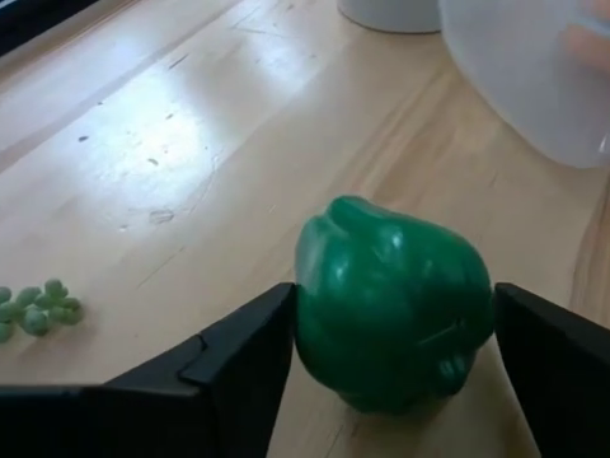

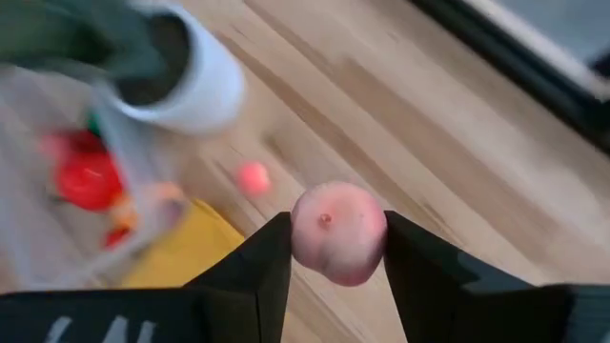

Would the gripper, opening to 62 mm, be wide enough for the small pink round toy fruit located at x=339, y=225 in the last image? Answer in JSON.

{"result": true}

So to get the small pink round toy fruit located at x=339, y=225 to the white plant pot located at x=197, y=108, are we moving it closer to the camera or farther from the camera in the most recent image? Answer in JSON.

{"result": "farther"}

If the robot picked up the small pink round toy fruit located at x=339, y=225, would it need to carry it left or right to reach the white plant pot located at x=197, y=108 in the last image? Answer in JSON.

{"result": "left"}

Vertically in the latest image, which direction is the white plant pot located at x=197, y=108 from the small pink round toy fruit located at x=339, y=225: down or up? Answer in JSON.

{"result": "up"}

